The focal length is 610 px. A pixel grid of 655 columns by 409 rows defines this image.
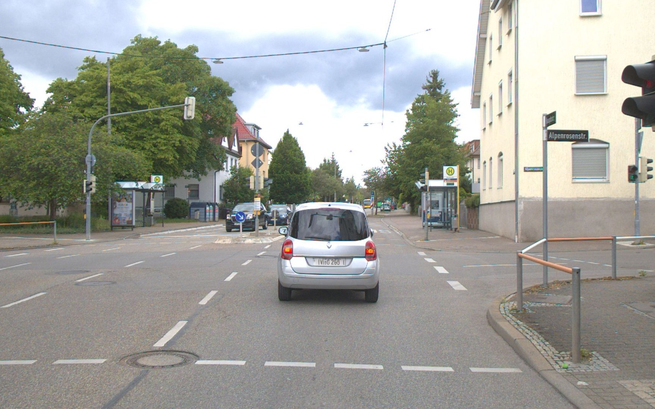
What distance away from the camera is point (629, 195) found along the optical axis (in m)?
23.2

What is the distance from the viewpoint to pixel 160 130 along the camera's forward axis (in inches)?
1760

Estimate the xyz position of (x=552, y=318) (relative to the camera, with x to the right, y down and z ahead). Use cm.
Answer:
(299, 144, 812)

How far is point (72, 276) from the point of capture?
14.2 metres

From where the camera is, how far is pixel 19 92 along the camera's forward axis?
1892 inches

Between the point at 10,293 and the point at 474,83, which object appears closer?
the point at 10,293

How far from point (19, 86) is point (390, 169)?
39.9 metres

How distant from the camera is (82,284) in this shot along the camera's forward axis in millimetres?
12357

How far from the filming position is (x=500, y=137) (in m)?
28.3

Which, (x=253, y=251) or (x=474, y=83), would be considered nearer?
(x=253, y=251)

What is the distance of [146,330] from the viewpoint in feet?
24.9

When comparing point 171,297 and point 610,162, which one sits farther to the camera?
point 610,162

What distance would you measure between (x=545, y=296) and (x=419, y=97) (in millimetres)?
69173

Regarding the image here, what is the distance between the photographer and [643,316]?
8087mm

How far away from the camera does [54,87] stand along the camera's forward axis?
45398 millimetres

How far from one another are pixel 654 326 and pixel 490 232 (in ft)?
79.2

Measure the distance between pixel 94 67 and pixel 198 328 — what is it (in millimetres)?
45615

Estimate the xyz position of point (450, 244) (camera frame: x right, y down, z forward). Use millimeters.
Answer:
(5202, 1595, 25781)

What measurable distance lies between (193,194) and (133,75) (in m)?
17.2

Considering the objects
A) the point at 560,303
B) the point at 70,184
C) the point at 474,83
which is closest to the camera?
the point at 560,303

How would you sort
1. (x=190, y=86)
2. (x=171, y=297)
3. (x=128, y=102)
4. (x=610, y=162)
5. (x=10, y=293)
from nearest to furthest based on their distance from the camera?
(x=171, y=297) < (x=10, y=293) < (x=610, y=162) < (x=128, y=102) < (x=190, y=86)

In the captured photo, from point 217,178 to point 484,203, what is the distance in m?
35.5

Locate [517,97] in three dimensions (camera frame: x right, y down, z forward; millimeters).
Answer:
(7502, -4031, 24171)
